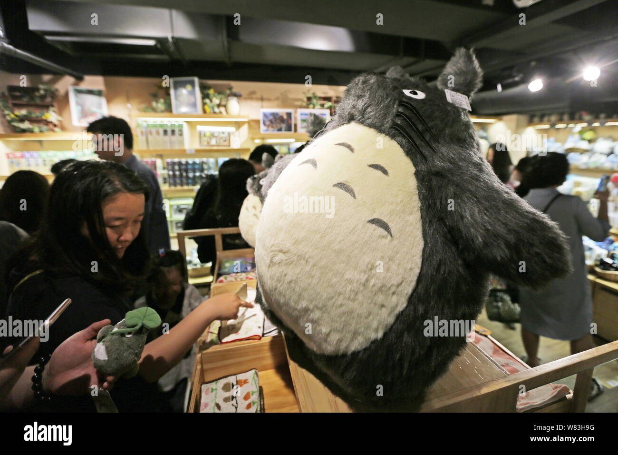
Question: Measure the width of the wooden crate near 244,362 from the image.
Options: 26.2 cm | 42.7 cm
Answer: 26.2 cm

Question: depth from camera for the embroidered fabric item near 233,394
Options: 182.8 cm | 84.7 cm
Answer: 84.7 cm

